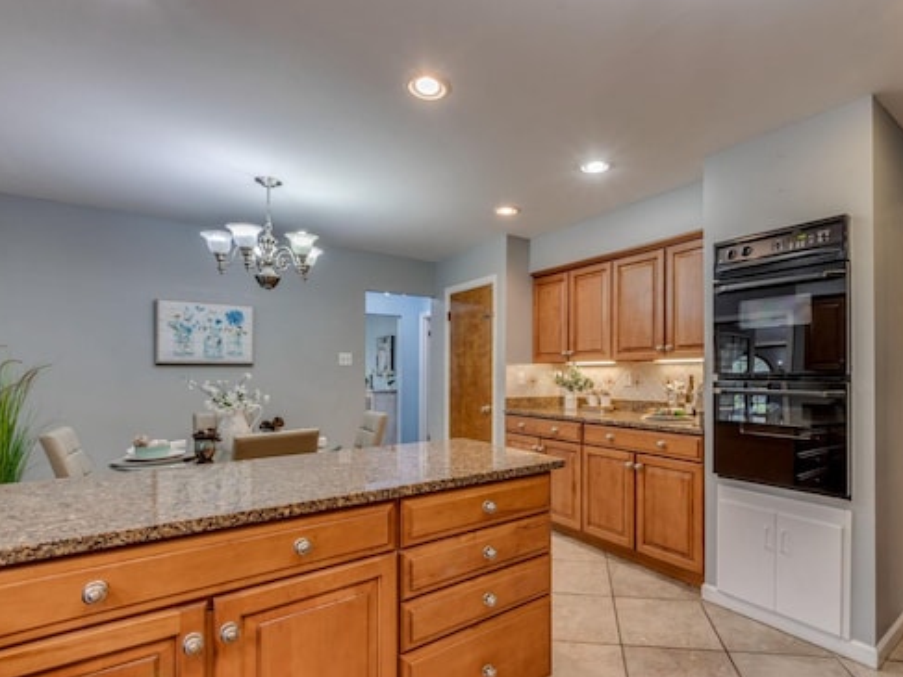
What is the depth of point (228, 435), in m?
2.93
